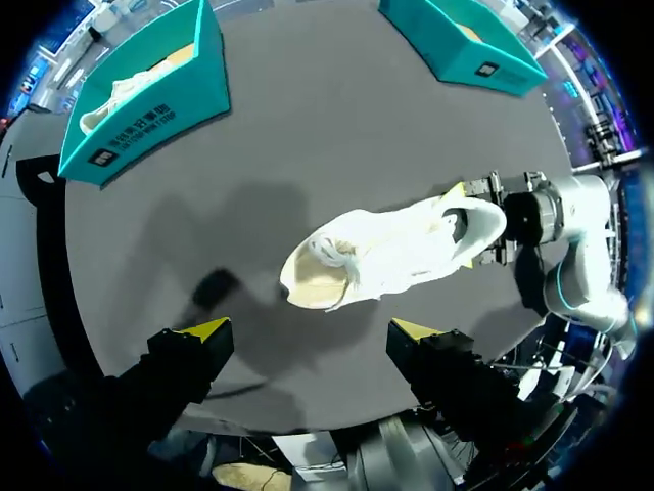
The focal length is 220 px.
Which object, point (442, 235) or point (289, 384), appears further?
point (289, 384)

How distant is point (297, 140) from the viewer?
11.70 inches

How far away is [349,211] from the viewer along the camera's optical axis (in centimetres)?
29.8

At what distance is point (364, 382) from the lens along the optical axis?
1.007 ft

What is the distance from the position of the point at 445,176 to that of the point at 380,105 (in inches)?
6.26

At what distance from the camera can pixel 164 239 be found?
29.6 cm

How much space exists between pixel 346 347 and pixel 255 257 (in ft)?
0.632

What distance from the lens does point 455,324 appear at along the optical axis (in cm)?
30.7

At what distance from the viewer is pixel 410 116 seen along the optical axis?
0.980 ft

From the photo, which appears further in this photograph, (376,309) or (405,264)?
(376,309)

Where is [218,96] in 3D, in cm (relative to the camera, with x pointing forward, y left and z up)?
(25.1, 15.7, 23.0)

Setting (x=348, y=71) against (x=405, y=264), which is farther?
(x=348, y=71)

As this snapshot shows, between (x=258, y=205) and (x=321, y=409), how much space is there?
36.4 centimetres

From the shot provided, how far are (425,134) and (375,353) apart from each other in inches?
14.56

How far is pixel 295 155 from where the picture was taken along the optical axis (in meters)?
0.298

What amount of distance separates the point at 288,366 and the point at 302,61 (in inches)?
20.92

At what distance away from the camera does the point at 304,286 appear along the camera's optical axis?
249mm

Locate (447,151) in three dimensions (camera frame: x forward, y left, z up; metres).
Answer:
(0.301, -0.219, 0.160)

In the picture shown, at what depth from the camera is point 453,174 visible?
0.991ft

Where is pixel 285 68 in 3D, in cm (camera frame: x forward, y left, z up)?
(29.3, 6.2, 32.0)

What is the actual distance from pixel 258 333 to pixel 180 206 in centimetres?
23.9
